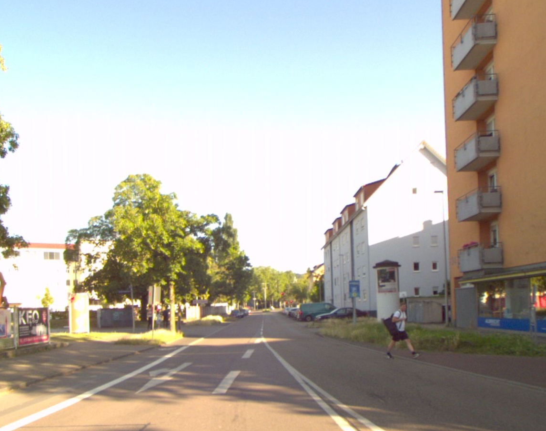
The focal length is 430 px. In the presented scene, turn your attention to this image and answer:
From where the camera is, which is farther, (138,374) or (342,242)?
(342,242)

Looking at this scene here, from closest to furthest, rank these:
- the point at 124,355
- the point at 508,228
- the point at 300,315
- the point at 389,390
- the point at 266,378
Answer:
the point at 389,390
the point at 266,378
the point at 124,355
the point at 508,228
the point at 300,315

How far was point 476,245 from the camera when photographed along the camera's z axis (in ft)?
74.5

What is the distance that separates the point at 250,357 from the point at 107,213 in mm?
31994

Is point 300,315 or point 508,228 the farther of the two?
point 300,315

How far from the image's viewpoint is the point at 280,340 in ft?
70.1

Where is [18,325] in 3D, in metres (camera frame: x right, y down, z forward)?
(-9.55, 4.01, 15.04)

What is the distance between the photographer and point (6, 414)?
6.86m

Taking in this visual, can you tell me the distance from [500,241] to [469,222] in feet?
11.7

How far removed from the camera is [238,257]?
206ft

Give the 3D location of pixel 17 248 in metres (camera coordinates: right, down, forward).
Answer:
(-8.99, 1.14, 14.69)

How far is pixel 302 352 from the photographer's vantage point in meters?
15.7

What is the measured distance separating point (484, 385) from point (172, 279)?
2001 centimetres

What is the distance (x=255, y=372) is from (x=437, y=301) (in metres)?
28.0

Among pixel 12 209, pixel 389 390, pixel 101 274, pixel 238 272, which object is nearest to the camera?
pixel 389 390

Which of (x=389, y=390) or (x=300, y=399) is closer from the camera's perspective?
(x=300, y=399)

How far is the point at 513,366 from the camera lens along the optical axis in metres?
11.4

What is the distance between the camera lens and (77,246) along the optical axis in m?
41.5

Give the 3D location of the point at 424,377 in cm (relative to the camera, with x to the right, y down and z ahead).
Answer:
(357, 387, 1003)

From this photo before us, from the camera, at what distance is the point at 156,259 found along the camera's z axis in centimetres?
2799

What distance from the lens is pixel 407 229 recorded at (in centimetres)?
4893

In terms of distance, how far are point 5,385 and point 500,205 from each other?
22.2m

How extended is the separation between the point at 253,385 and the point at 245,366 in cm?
316
